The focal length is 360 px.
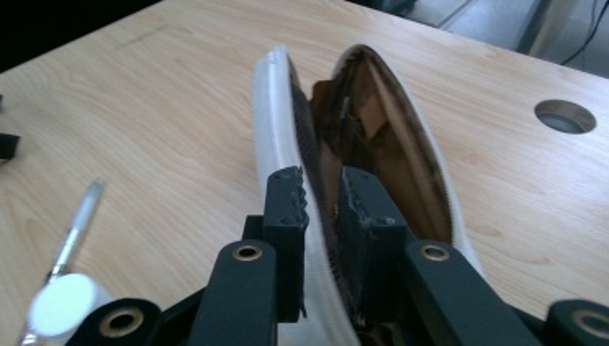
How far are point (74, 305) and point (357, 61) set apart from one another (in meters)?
0.22

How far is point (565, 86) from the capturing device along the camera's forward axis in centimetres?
36.7

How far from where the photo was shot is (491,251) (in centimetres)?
25.0

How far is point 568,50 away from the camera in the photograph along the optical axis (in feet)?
4.92

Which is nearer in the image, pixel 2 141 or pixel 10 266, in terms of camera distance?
pixel 10 266

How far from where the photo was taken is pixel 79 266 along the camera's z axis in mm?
251

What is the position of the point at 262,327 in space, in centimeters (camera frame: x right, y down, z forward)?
(-0.6, 2.4, 5.4)

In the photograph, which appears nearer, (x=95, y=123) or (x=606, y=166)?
(x=606, y=166)

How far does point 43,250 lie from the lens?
0.857 ft

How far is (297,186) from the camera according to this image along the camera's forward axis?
97mm

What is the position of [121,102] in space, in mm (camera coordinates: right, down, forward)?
(-199, -77, 378)

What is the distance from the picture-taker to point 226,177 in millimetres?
302

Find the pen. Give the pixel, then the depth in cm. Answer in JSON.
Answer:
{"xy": [76, 228], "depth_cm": 26.4}

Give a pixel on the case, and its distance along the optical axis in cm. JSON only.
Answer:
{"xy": [280, 118], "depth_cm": 17.5}

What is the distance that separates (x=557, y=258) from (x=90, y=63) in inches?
20.39

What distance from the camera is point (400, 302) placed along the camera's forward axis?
8.0 cm

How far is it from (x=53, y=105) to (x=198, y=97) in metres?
0.17

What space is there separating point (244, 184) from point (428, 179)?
169 millimetres

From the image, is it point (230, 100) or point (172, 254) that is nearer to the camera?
point (172, 254)
